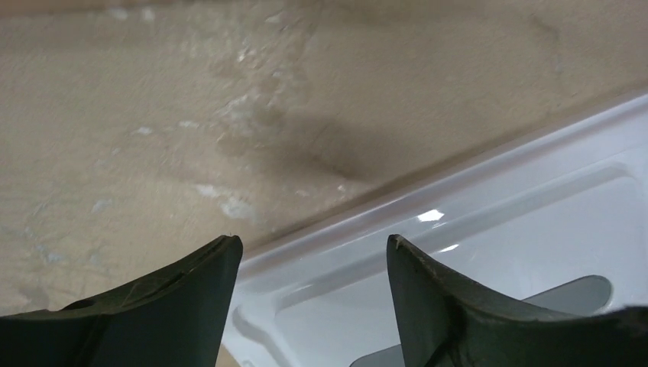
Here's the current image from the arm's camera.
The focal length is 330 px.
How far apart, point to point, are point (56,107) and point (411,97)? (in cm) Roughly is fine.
approx 17 centimetres
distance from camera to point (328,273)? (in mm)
Estimated at 200 millimetres.
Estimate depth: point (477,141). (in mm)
Close to 171 millimetres.
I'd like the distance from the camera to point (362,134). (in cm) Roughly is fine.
I'd say 17 centimetres.
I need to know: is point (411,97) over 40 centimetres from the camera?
Nope
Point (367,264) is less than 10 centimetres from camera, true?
Nope
